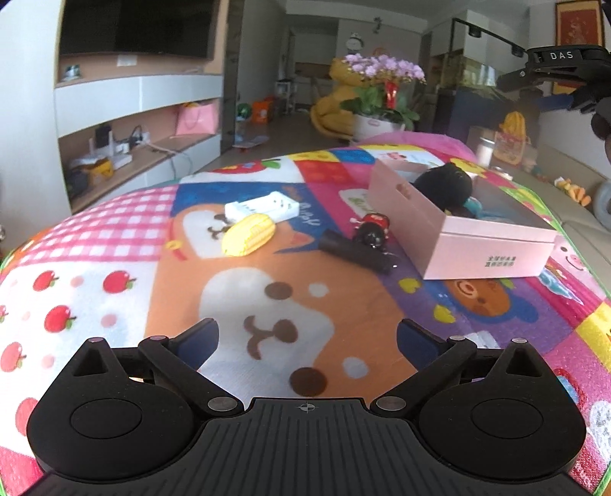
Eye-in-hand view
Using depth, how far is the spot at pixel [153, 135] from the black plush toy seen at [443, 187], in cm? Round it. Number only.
198

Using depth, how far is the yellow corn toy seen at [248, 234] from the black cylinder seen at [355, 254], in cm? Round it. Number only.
10

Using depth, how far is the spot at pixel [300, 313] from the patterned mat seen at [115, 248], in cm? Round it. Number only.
20

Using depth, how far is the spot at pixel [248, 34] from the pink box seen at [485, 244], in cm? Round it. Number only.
397

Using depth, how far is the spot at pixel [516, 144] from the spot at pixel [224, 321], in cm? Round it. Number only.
218

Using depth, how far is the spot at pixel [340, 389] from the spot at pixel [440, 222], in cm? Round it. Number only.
16

